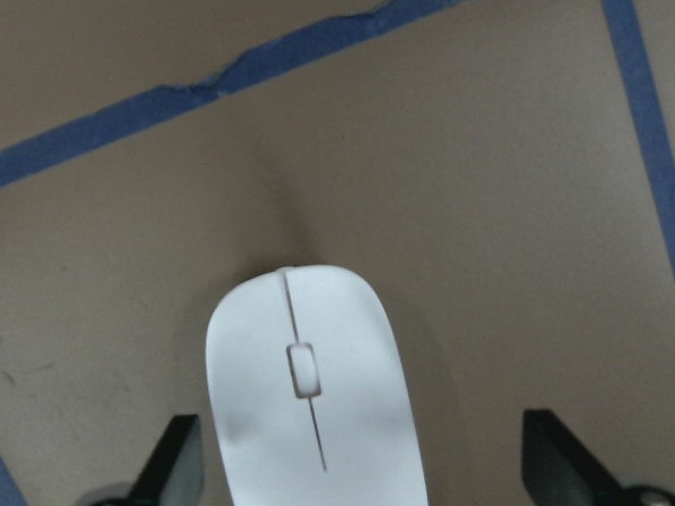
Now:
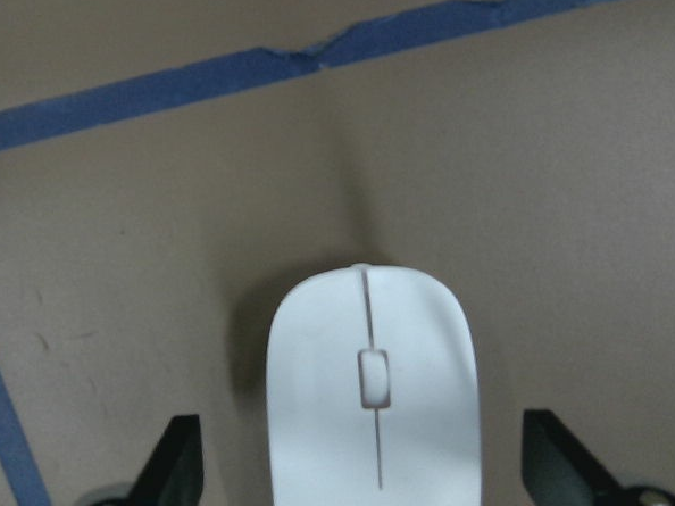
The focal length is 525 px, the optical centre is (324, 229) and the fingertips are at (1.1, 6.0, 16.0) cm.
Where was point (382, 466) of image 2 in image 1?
[323, 450]
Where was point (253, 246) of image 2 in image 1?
[186, 264]
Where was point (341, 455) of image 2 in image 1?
[284, 444]
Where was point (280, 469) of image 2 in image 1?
[231, 463]
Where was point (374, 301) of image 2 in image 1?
[295, 299]
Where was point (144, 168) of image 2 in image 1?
[75, 208]
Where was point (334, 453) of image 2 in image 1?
[278, 443]
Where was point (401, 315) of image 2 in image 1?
[321, 309]
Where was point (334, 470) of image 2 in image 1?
[280, 459]
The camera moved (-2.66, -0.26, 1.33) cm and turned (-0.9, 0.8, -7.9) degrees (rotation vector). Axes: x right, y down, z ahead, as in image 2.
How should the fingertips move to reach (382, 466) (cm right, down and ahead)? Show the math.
Same point in image 1: (323, 450)
Lens distortion: small
With the camera's turn undone = (323, 450) rotated by (0.9, -0.8, 7.9) degrees = (286, 438)
Parallax in x = 286 - 382 = -96 px
Pixels from centre = 286 - 324 = -38 px
Depth = (focal length * move right - pixels from centre * move ahead) / parallax = (525 * (-2.66) - (-38) * 1.33) / (-96) = (-1396.5 - (-50.54)) / (-96) = -1345.96 / (-96) = 14.0 cm
Right of the camera = (x - centre x) * depth / focal length = (382 - 324) * 14.0 / 525 = 1.5 cm
Down from the camera = (y - centre y) * depth / focal length = (466 - 229) * 14.0 / 525 = 6.3 cm
From the fingertips = (right, down, depth) - fingertips = (1.5, 6.3, 14.0) - (1.1, 6.0, 16.0) = (0.4, 0.3, -2.0) cm
If I closed now, would that point be between the fingertips? yes
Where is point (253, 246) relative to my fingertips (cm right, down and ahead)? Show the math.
Same point in image 1: (186, 264)
Lens distortion: small
With the camera's turn undone = (186, 264) rotated by (0.9, -0.8, 7.9) degrees = (175, 236)
Parallax in x = 175 - 253 = -78 px
Pixels from centre = 175 - 324 = -149 px
Depth = (focal length * move right - pixels from centre * move ahead) / parallax = (525 * (-2.66) - (-149) * 1.33) / (-78) = (-1396.5 - (-198.17)) / (-78) = -1198.33 / (-78) = 15.4 cm
Right of the camera = (x - centre x) * depth / focal length = (253 - 324) * 15.4 / 525 = -2.1 cm
Down from the camera = (y - centre y) * depth / focal length = (246 - 229) * 15.4 / 525 = 0.5 cm
From the fingertips = (right, down, depth) - fingertips = (-2.1, 0.5, 15.4) - (1.1, 6.0, 16.0) = (-3.2, -5.5, -0.6) cm
If I closed now, would that point be between the fingertips? no
